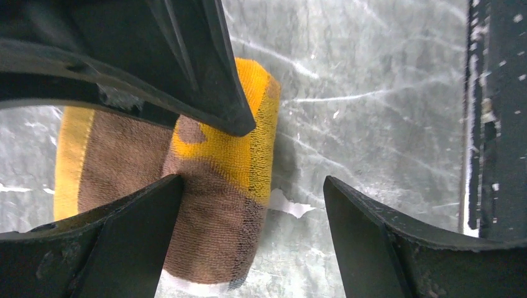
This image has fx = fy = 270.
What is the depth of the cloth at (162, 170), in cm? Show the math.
Physical size ≈ 13.3 cm
Edges: (56, 160), (270, 182)
Apparent size = √((270 − 56)² + (182 − 160)²) = 215 px
Depth = focal length × physical size / apparent size = 270 × 13.3 / 215 = 16.7 cm
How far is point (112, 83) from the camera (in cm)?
9.6
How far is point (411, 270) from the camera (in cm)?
6.4
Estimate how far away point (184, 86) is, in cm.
10.9
